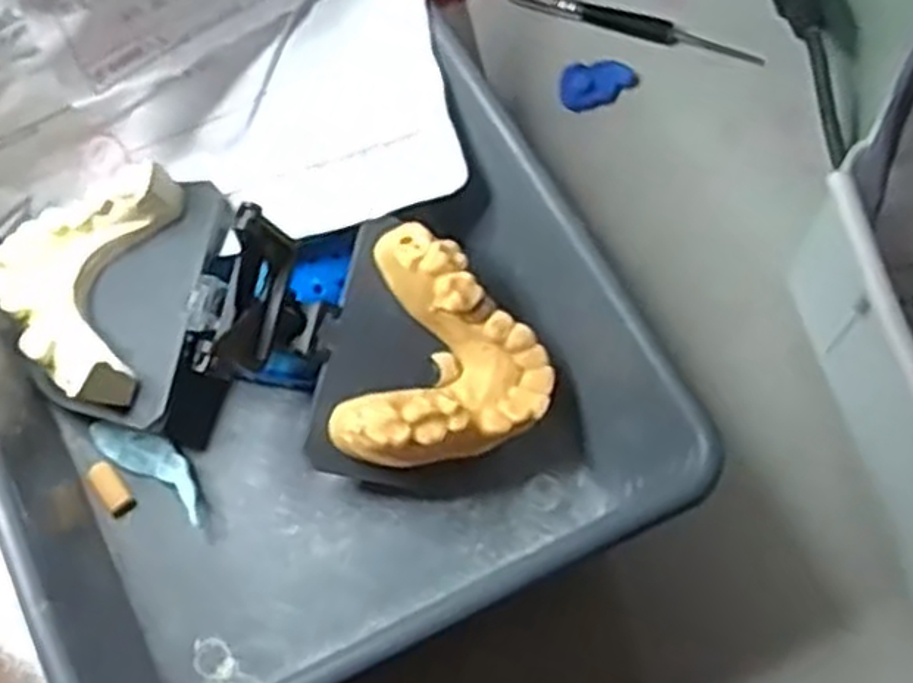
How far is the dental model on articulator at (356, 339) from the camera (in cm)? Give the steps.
Edge pixels: (0, 263), (579, 405)
True size: about 17.1 cm
Apparent size = sqrt((579 - 0)^2 + (405 - 263)^2) = 596 px
Focal length: about 1020 px
Distance = focal length * true size / apparent size = 1020 * 17.1 / 596 = 29.3 cm
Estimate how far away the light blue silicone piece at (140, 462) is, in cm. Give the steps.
Edge pixels: (90, 424), (205, 511)
True size: about 4.1 cm
Apparent size = sqrt((205 - 90)^2 + (511 - 424)^2) = 144 px
Distance = focal length * true size / apparent size = 1020 * 4.1 / 144 = 29.0 cm
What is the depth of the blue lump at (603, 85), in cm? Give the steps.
Edge pixels: (558, 89), (639, 81)
True size: about 2.8 cm
Apparent size = sqrt((639 - 558)^2 + (89 - 81)^2) = 81 px
Distance = focal length * true size / apparent size = 1020 * 2.8 / 81 = 35.3 cm
